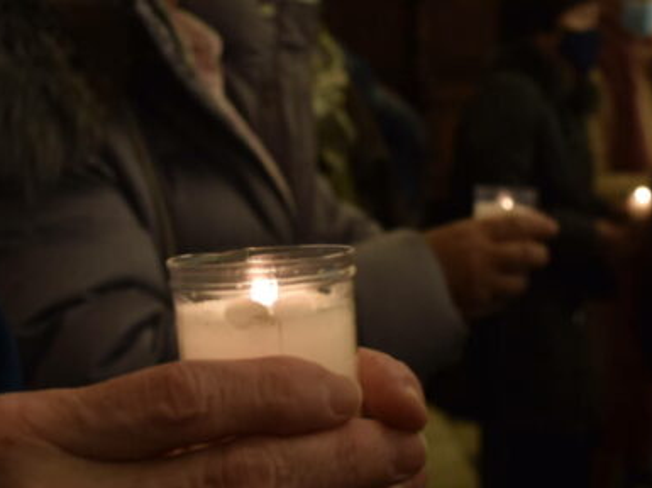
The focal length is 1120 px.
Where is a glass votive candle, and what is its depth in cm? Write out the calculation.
Location: (268, 305)
Endpoints: (175, 300), (354, 309)
Apparent size = √((354 - 175)² + (309 - 300)²) = 179 px
Actual size ≈ 5.4 cm
Depth = focal length × actual size / apparent size = 1120 × 5.4 / 179 = 33.8 cm
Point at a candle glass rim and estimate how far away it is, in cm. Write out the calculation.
Location: (261, 266)
Endpoints: (170, 273), (354, 261)
Apparent size = √((354 - 170)² + (273 - 261)²) = 184 px
Actual size ≈ 5.7 cm
Depth = focal length × actual size / apparent size = 1120 × 5.7 / 184 = 34.7 cm
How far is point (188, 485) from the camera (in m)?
0.300
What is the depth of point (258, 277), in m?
0.336
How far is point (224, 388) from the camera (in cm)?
29.9
